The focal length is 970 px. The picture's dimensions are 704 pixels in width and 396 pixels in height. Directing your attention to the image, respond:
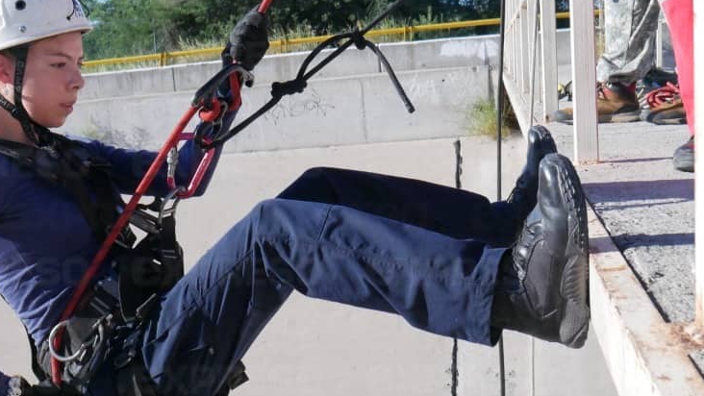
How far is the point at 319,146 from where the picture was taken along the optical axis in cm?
1014

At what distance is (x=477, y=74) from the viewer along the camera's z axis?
10.0m

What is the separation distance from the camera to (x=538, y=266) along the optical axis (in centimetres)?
208

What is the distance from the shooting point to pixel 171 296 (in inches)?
98.9

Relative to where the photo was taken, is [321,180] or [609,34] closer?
[321,180]

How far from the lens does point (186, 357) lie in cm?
248

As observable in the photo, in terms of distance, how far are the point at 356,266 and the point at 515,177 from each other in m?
6.21

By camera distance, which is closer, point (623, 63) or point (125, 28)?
point (623, 63)

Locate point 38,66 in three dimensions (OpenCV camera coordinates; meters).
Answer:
(-0.93, -0.39, 2.87)

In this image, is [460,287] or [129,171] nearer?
[460,287]

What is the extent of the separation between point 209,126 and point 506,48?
5.71m

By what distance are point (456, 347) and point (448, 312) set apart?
480 cm

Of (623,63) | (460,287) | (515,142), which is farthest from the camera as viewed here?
(515,142)

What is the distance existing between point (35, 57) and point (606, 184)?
1884 mm

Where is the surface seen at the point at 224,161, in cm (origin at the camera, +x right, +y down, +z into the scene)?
(-132, -37, 1001)

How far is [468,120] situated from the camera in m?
9.88

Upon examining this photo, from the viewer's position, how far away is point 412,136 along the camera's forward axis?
394 inches

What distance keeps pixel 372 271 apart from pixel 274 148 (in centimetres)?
808

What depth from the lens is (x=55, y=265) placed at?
266cm

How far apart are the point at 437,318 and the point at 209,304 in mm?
607

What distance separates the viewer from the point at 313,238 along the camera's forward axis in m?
2.29

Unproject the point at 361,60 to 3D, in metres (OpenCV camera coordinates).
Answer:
(0.11, -1.71, 12.11)

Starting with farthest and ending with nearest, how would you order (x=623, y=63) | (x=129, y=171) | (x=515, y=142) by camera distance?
(x=515, y=142), (x=623, y=63), (x=129, y=171)
